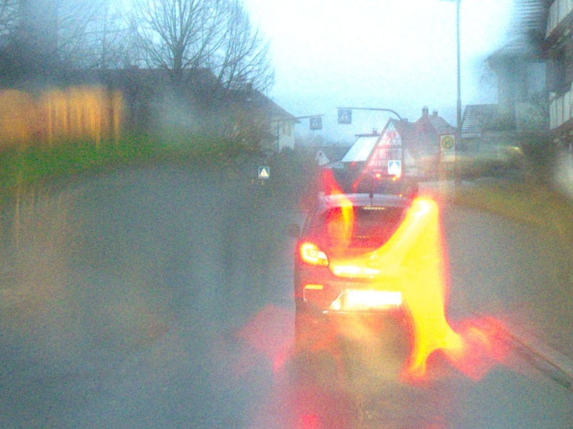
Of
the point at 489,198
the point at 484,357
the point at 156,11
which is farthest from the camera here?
the point at 156,11

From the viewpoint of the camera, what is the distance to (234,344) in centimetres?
881

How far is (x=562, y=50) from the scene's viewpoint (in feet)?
69.5

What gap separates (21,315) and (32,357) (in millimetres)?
2599

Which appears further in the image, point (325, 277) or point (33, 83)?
point (33, 83)

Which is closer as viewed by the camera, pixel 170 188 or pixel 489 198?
pixel 489 198

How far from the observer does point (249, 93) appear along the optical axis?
38.8 m

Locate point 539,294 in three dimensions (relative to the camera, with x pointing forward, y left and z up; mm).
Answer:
(12532, -3593, -1098)

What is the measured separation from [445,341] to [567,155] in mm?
13213

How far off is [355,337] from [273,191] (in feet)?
178

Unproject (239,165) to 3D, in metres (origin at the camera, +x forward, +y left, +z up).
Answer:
(62.40, 3.24, 3.29)

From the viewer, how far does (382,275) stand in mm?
8572

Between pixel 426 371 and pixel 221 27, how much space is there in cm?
3090

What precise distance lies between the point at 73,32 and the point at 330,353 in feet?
49.7

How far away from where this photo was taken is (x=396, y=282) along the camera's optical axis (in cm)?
854

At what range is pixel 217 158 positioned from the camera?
54055 millimetres

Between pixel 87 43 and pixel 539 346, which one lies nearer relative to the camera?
pixel 539 346

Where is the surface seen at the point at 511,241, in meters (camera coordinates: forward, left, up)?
(20.69, -5.29, -0.60)

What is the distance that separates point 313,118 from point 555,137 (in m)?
38.7

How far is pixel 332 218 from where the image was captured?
346 inches

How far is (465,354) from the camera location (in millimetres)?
8375

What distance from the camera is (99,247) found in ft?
67.1

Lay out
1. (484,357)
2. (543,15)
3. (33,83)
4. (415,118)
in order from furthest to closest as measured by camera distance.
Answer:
(415,118) → (543,15) → (33,83) → (484,357)
